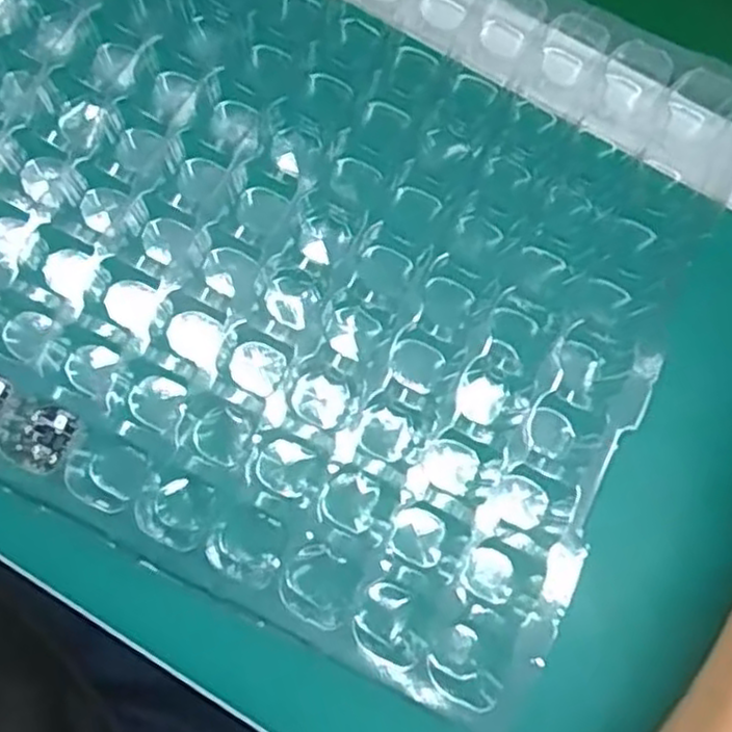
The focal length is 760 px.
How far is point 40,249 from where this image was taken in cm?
31.2

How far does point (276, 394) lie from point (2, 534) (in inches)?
5.13

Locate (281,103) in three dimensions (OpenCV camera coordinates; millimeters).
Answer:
(-41, -124, 339)

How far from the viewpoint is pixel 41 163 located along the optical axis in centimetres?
31.8

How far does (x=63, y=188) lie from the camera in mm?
317

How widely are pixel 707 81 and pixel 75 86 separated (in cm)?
28.5

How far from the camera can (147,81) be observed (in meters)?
0.33

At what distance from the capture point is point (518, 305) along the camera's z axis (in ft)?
1.13

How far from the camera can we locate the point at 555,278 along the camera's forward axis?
35.4 centimetres

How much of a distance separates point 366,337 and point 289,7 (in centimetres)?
16.7

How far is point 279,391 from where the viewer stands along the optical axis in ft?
1.07

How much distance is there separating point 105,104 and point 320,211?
111mm

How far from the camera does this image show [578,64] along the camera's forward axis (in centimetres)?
36.1

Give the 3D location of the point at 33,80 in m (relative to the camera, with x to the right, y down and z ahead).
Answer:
(-0.149, -0.129, 0.314)

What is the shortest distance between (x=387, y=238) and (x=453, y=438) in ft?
0.30

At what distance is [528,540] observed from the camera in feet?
1.07

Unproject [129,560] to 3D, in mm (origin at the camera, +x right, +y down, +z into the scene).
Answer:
(-98, 77, 310)

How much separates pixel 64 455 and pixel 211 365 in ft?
0.23
